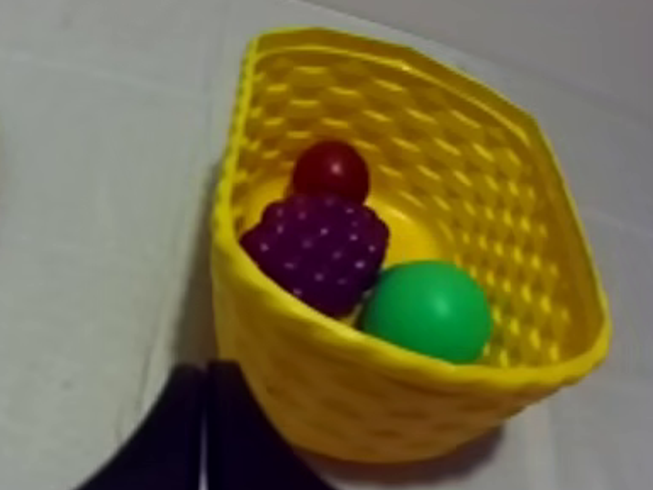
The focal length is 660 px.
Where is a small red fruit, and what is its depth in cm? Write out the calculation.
Pixel: (329, 170)
Edges: (295, 164), (369, 174)
Apparent span = √((369 − 295)² + (174 − 164)²) = 75 px
True span ≈ 4.4 cm
Distance = focal length × true span ÷ apparent span = 660 × 4.4 ÷ 75 = 38.7 cm
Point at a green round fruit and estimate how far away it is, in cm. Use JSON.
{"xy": [424, 311], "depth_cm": 30.9}
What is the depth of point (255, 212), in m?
0.388
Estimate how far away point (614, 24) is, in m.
0.605
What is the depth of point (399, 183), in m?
0.412
